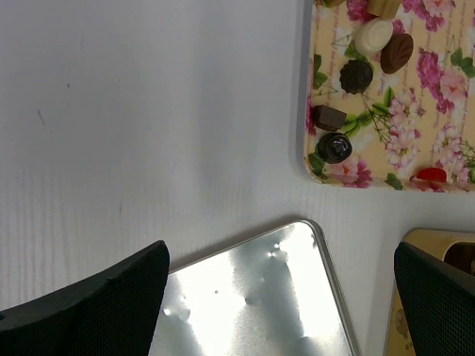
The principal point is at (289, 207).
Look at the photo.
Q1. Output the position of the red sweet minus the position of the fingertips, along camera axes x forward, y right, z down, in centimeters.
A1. 21.1, 14.5, -5.0

